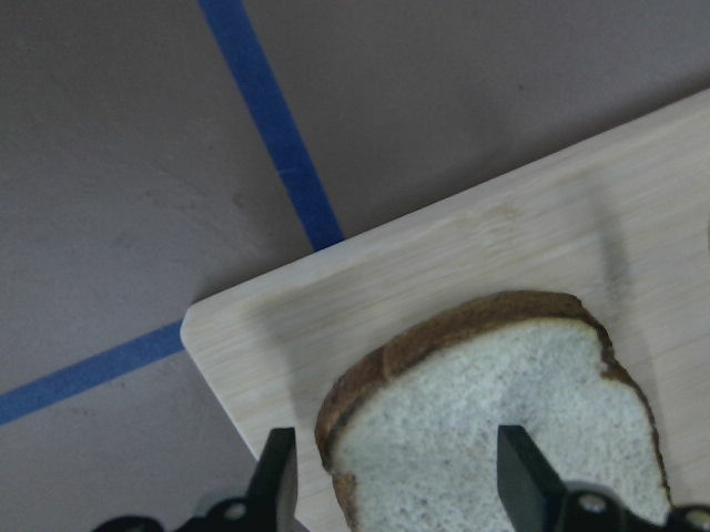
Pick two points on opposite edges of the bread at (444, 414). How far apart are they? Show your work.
True size ≈ 10.1 cm
Endpoints: (318, 422), (647, 403)
Size in the image = √((647 − 318)² + (422 − 403)²) = 330 px
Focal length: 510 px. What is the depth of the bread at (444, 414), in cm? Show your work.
Distance = focal length × true size / size in the image = 510 × 10.1 / 330 = 15.6 cm
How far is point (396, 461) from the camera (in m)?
0.155
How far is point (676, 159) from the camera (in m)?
0.142
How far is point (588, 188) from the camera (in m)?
0.143
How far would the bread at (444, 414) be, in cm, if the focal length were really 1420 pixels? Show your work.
Distance = focal length × true size / size in the image = 1420 × 10.1 / 330 = 43.5 cm
